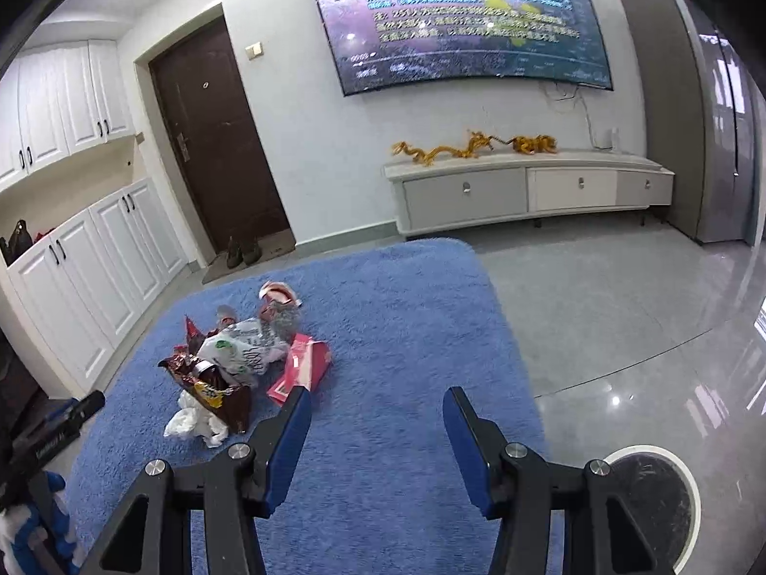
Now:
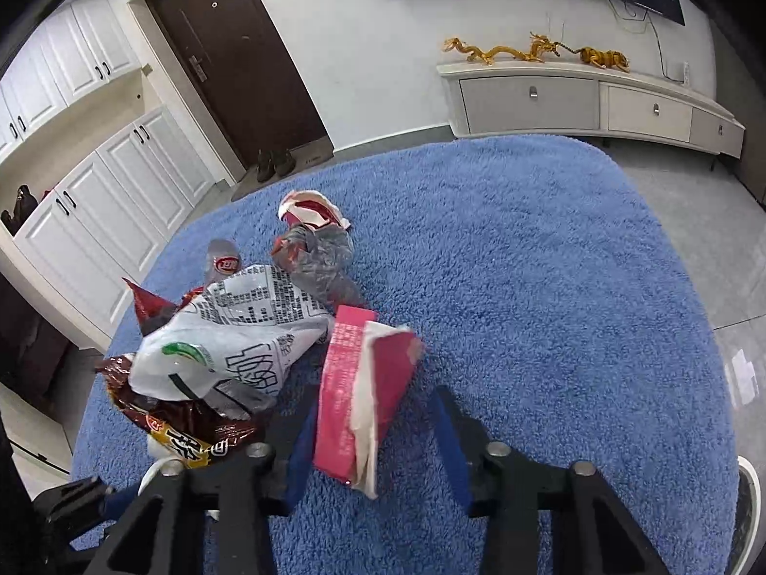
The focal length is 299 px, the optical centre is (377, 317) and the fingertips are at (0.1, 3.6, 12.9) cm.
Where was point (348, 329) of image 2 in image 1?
[300, 343]
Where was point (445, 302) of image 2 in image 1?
[345, 338]
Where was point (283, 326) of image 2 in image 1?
[266, 347]
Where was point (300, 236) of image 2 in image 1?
[275, 305]
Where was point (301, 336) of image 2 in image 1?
[274, 351]
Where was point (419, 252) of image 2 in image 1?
[335, 317]
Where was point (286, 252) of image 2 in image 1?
[268, 312]
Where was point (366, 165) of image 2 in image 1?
[313, 266]
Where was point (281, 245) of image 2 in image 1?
[266, 309]
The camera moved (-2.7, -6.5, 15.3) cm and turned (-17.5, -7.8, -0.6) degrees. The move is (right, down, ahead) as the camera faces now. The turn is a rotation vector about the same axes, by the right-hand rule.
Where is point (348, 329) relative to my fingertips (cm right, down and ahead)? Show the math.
Match in image 1: (300, 343)
Lens distortion: small
With the camera's turn undone = (300, 343) rotated by (17.5, 7.8, 0.6) degrees = (342, 250)
Shift in y = 250 - 329 = -79 px
Pixels from centre = 250 - 317 = -67 px
Depth = (focal length · move down - pixels from centre · move ahead) / shift = (299 · (-6.5) - (-67) · 15.3) / (-79) = (-1943.5 - (-1025.1)) / (-79) = -918.4 / (-79) = 11.6 cm
Right of the camera = (x - centre x) · depth / focal length = (348 - 377) · 11.6 / 299 = -1.1 cm
Down from the camera = (y - centre y) · depth / focal length = (329 - 317) · 11.6 / 299 = 0.5 cm
Offset = (right, down, depth) - fingertips = (-1.1, 0.5, 11.6) - (0.1, 3.6, 12.9) = (-1.2, -3.1, -1.3) cm
Between the fingers? no
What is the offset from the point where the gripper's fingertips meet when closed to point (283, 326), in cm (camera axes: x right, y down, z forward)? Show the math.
Match in image 1: (266, 347)
Lens distortion: small
With the camera's turn undone = (266, 347) rotated by (17.5, 7.8, 0.6) degrees = (309, 254)
Shift in y = 254 - 326 = -72 px
Pixels from centre = 254 - 317 = -63 px
Depth = (focal length · move down - pixels from centre · move ahead) / shift = (299 · (-6.5) - (-63) · 15.3) / (-72) = (-1943.5 - (-963.9)) / (-72) = -979.6 / (-72) = 13.6 cm
Right of the camera = (x - centre x) · depth / focal length = (283 - 377) · 13.6 / 299 = -4.3 cm
Down from the camera = (y - centre y) · depth / focal length = (326 - 317) · 13.6 / 299 = 0.4 cm
Offset = (right, down, depth) - fingertips = (-4.3, 0.4, 13.6) - (0.1, 3.6, 12.9) = (-4.4, -3.2, 0.7) cm
Between the fingers? no
